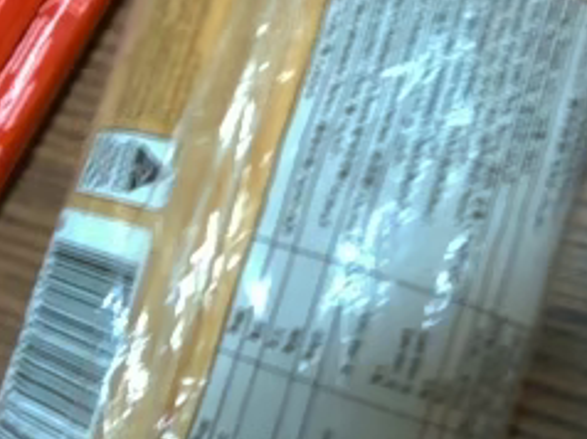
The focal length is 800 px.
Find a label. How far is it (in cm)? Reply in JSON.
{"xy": [356, 400], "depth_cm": 10.7}
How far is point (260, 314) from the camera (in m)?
0.110
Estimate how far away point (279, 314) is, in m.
0.109
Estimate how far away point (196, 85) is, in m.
0.122
